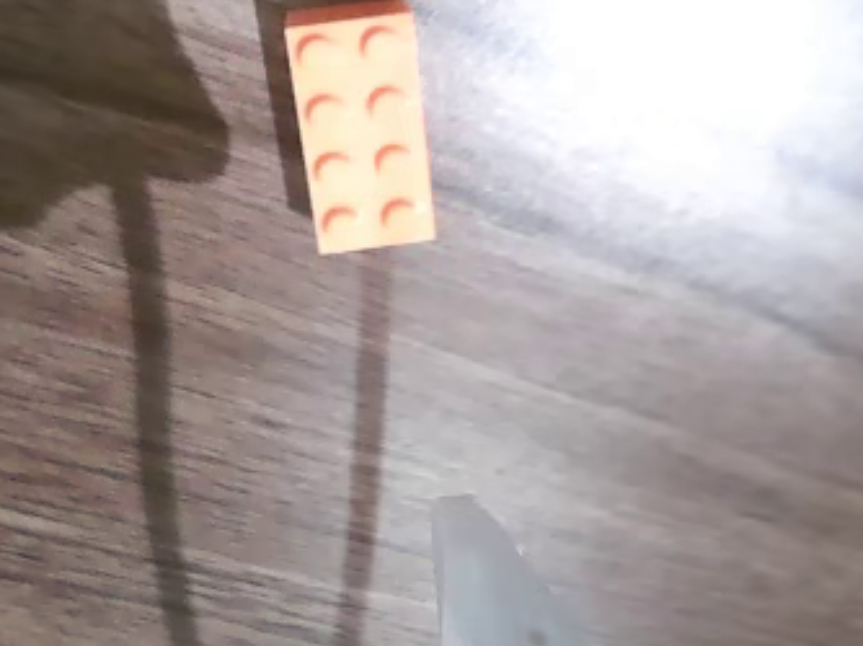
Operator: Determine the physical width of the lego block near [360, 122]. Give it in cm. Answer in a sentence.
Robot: The real-world width of the lego block near [360, 122] is close to 1.7 centimeters.
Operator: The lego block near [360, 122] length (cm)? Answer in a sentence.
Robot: Based on the photo, the length of the lego block near [360, 122] is estimated at 3.5 centimeters.
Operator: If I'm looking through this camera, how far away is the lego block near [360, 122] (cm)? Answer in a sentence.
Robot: The lego block near [360, 122] appears at a camera distance of 12.4 centimeters.
